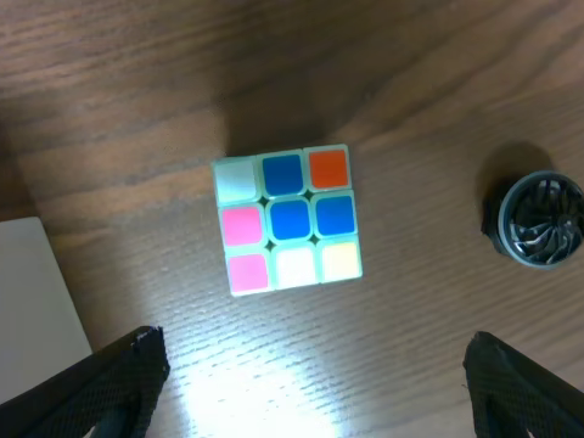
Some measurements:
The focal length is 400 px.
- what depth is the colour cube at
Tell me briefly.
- Roughly 159 millimeters from the viewpoint.
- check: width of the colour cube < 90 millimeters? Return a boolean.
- true
